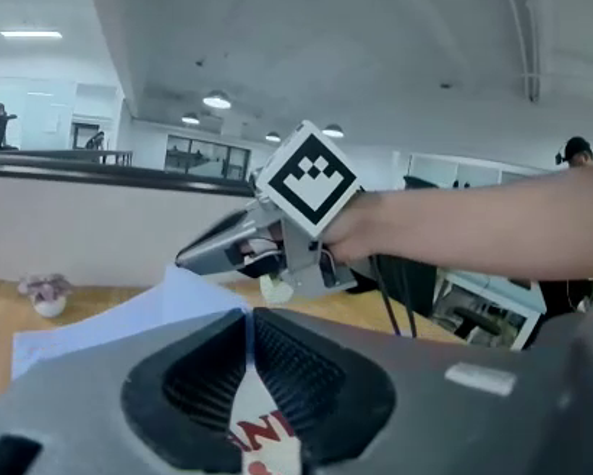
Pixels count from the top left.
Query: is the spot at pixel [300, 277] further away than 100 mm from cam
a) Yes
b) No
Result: a
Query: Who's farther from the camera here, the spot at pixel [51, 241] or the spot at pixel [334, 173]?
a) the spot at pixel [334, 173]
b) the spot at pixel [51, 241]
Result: b
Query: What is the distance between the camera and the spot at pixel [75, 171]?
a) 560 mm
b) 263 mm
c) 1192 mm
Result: b
